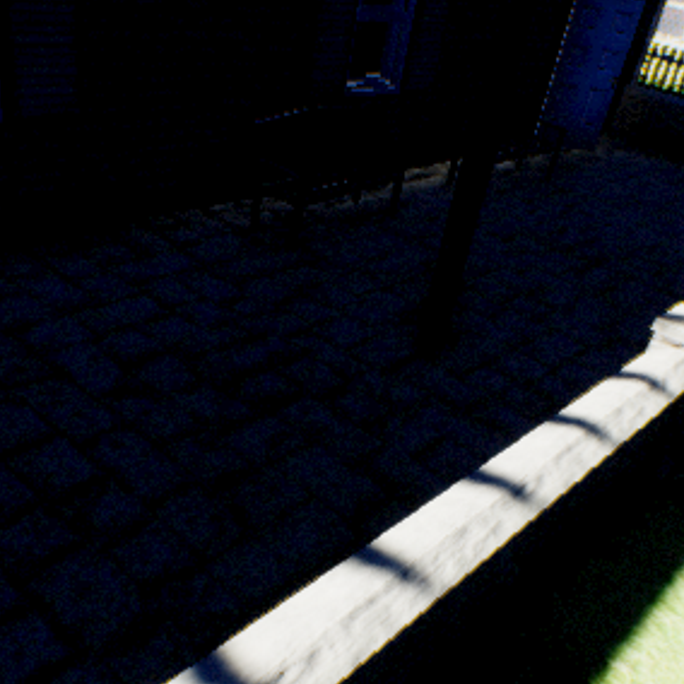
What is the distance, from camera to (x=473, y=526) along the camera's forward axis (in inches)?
122

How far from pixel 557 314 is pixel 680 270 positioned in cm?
252

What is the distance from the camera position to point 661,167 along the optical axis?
1329cm

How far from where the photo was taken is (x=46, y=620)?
3313mm

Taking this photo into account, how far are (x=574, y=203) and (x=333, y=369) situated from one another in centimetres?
613

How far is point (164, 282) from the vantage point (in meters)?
6.47

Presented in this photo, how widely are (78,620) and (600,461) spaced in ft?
8.59

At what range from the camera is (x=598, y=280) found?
27.0ft

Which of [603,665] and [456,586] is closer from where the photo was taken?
[456,586]

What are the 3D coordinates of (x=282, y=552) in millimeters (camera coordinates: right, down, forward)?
(-312, 1128, 3929)

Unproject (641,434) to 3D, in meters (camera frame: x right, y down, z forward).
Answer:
(1.74, 0.57, 4.43)

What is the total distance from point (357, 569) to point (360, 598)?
175 mm

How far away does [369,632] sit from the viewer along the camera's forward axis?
8.39 feet

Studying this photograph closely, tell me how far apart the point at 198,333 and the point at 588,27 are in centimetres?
931

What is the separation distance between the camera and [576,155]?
512 inches

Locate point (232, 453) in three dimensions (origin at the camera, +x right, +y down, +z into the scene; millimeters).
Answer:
(-664, 706, 4602)

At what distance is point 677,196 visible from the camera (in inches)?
466

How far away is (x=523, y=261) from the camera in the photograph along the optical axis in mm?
8349

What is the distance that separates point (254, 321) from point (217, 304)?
366 millimetres
